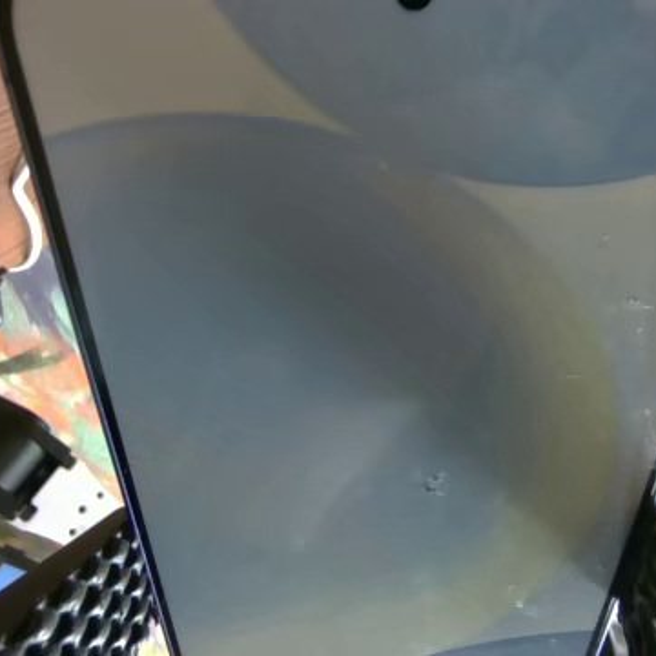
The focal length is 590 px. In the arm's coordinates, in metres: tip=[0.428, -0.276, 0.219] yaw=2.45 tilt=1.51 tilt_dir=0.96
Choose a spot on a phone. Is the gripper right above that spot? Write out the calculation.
Phone: pixel (401, 203)
Going straight down, the gripper lands at: (358, 538)
Offset right in the image: about 0.045 m
Offset up in the image: about 0.011 m
Image right, in the arm's axes = (cos(yaw), sin(yaw)) = (cos(2.45), sin(2.45)) = (-0.770, 0.638)
Image up, in the arm's axes = (-sin(yaw), cos(yaw)) = (-0.638, -0.770)
Move = offset right * image right + offset up * image up = 0.045 * (-0.770, 0.638) + 0.011 * (-0.638, -0.770) = (-0.042, 0.020) m
Target = tip + move = (0.428, -0.276) + (-0.042, 0.020) = (0.386, -0.256) m
Distance to move = sqrt((-0.042)^2 + 0.020^2) = 0.047 m
Lined up (within 0.02 m)? 0.047 >= 0.02, so no
